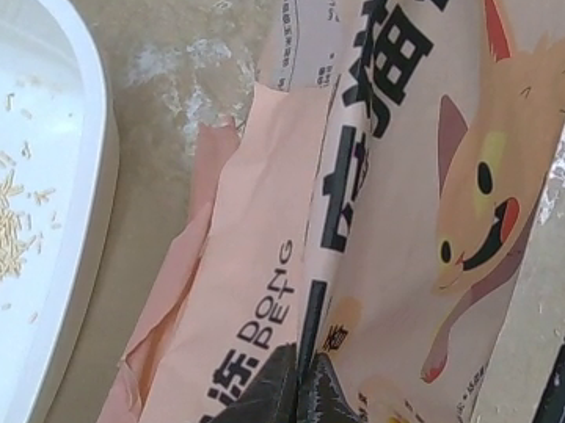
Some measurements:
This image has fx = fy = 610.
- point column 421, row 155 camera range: 15cm
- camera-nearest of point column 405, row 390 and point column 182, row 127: point column 405, row 390
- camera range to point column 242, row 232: 19cm
